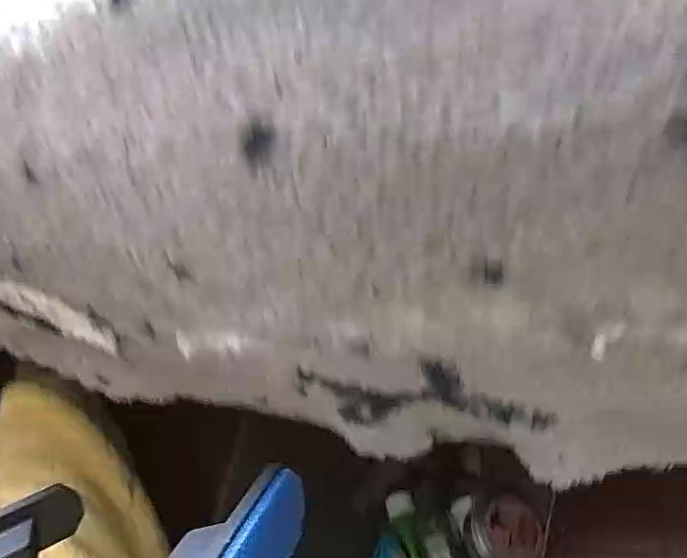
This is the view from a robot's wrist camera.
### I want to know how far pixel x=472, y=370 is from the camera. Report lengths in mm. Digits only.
170

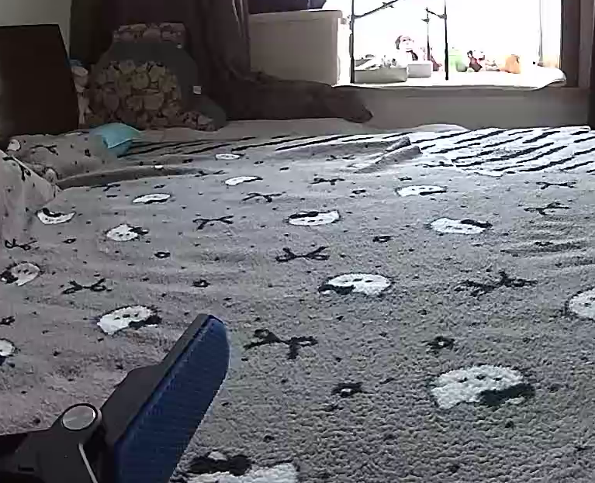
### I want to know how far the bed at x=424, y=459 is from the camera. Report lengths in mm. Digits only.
348

